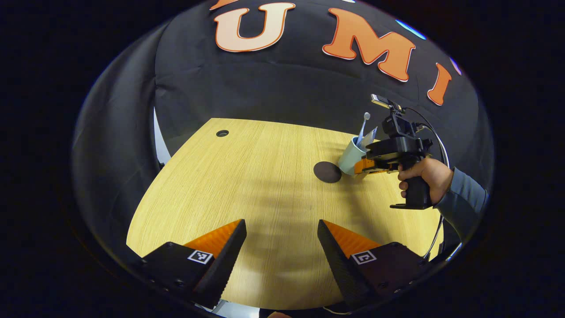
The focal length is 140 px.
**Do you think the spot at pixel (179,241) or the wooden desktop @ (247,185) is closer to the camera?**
The spot at pixel (179,241).

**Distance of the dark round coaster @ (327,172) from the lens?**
About 41.3 cm.

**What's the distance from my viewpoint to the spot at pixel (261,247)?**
About 23.2 cm.

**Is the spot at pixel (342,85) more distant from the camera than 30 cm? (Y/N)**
Y.

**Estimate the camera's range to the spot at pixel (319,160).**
About 45.1 cm.

